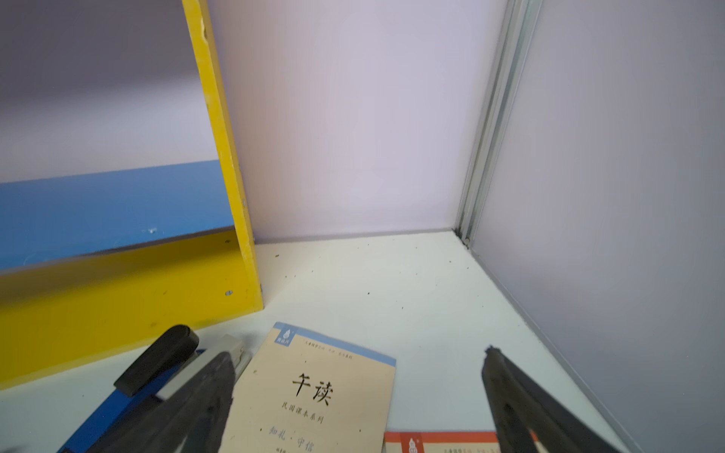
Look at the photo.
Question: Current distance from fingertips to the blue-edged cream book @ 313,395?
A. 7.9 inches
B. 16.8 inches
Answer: A. 7.9 inches

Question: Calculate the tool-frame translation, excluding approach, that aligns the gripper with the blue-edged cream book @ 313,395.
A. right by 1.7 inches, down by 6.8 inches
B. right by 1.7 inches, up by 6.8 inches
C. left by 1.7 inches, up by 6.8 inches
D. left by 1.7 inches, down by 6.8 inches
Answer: D. left by 1.7 inches, down by 6.8 inches

